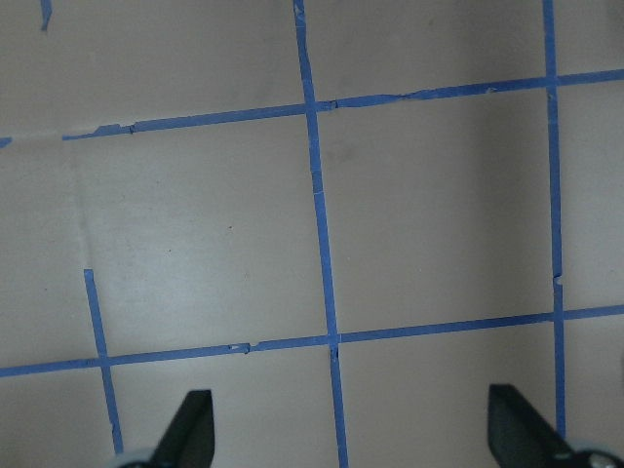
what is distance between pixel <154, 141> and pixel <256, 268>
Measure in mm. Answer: 165 millimeters
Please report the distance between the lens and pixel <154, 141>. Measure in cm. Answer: 45.4 centimeters
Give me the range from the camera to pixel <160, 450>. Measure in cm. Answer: 11.2 centimeters
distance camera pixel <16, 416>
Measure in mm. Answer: 498 millimeters
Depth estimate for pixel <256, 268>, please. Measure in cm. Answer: 47.6 centimeters
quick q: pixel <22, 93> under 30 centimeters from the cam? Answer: no
